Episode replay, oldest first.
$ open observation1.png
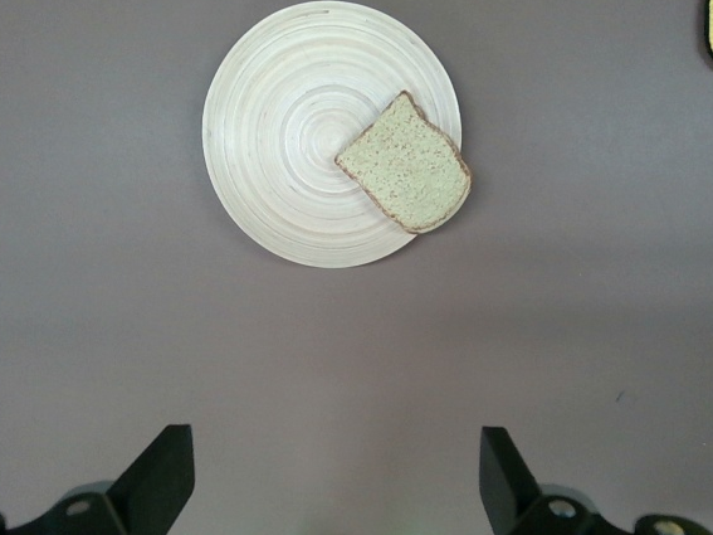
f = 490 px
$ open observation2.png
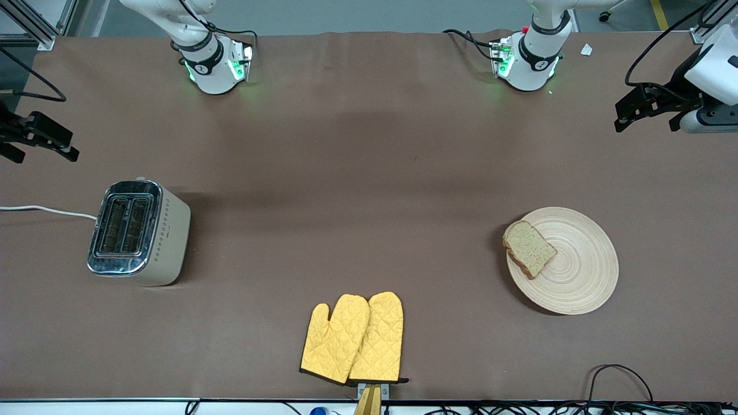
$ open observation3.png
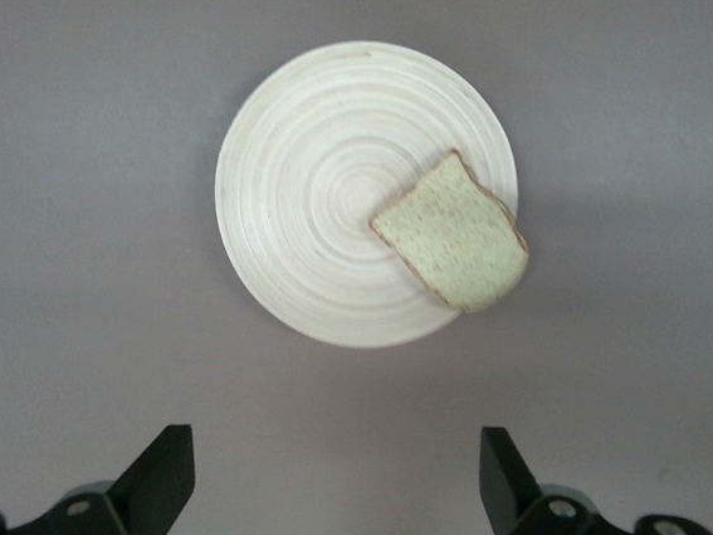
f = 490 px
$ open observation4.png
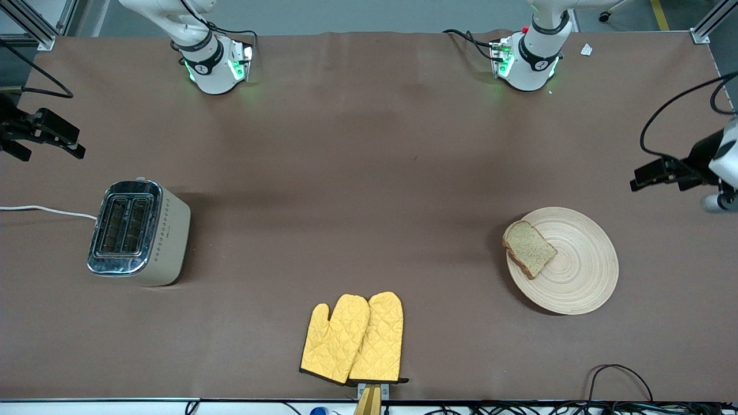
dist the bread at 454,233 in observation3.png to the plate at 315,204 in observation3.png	14.8 cm
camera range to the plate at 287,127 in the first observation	59.4 cm
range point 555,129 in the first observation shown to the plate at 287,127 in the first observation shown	32.7 cm
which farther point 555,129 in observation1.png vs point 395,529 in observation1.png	point 395,529 in observation1.png
